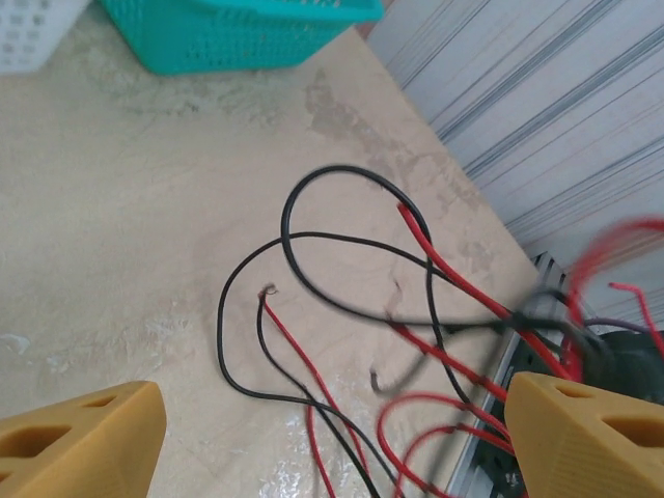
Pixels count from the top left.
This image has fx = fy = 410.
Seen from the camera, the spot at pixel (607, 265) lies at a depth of 60.7cm.
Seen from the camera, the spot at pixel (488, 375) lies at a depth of 41.6cm.
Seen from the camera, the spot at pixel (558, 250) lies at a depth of 63.8cm.
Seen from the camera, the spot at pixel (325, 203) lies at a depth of 38.6cm.
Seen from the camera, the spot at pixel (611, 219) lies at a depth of 58.0cm.
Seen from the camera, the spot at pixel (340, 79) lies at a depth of 51.3cm.
